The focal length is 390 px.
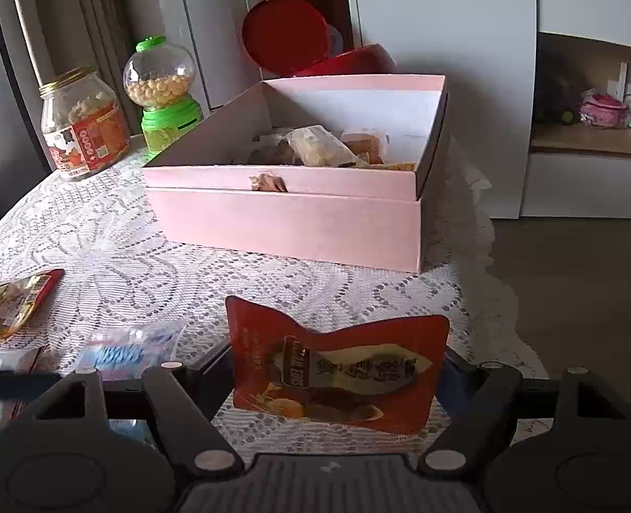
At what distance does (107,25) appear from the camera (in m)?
0.646

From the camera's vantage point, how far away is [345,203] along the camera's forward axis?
21.4cm

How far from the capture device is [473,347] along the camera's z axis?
0.611 ft

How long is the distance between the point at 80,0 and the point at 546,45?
1.246 m

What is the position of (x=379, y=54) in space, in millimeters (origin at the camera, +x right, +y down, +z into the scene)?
(112, -357, 624)

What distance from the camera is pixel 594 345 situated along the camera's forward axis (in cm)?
72.7

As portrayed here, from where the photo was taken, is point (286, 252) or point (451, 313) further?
point (286, 252)

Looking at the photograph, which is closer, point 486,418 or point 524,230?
point 486,418

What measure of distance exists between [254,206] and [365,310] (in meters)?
0.093

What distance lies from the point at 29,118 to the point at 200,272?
70.2cm

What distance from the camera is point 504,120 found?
885mm

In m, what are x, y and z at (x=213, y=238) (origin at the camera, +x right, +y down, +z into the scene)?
(-0.073, -0.013, 0.276)

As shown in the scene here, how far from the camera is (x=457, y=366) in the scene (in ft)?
0.334

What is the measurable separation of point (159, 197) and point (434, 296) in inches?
7.86

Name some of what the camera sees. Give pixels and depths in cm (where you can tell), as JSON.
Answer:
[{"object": "glass jar", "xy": [80, 129]}, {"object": "red-yellow packet", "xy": [10, 302], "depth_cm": 25.3}, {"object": "red stand-up pouch", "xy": [341, 365], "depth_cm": 10.9}, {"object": "green candy dispenser", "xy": [161, 93], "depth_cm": 38.1}, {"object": "blue packet", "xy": [130, 350], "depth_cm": 21.7}, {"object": "open pink box", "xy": [287, 219], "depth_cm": 23.7}]

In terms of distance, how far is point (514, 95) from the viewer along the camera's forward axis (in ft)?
2.738

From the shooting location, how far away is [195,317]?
230 millimetres

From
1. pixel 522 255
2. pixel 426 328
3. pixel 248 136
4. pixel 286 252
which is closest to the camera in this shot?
pixel 426 328
